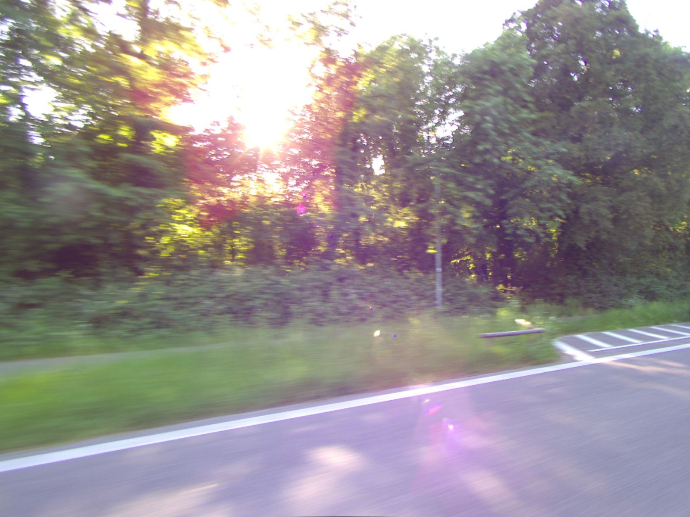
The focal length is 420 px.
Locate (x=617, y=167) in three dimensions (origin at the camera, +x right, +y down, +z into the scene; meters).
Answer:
(11.24, -3.61, 17.53)

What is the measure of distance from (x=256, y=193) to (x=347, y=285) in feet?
17.6

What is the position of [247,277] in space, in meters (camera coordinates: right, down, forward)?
(-3.12, 0.59, 13.51)

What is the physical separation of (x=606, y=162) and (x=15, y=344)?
22.5m

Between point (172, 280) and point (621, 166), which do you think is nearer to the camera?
point (172, 280)

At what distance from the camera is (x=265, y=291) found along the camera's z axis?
1276 centimetres

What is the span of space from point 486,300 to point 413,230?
454 centimetres

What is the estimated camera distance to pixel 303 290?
13.9m

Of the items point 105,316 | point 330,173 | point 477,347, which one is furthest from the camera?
point 330,173

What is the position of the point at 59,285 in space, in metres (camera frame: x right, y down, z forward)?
(-7.66, 0.70, 11.38)

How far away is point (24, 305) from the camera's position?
34.5ft

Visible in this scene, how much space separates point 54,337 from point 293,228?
27.0 ft

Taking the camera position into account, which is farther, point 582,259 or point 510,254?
point 510,254

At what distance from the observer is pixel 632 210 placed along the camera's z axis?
1685cm

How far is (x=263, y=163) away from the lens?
17.8 metres

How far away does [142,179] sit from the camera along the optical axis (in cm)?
1408

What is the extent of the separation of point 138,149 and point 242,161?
3892mm

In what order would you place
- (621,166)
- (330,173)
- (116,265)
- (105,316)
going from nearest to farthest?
1. (105,316)
2. (116,265)
3. (330,173)
4. (621,166)

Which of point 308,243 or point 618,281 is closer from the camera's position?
point 308,243

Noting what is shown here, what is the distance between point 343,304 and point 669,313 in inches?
473

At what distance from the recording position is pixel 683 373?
638cm

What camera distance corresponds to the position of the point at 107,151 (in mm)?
14559

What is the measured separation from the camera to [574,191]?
2002cm
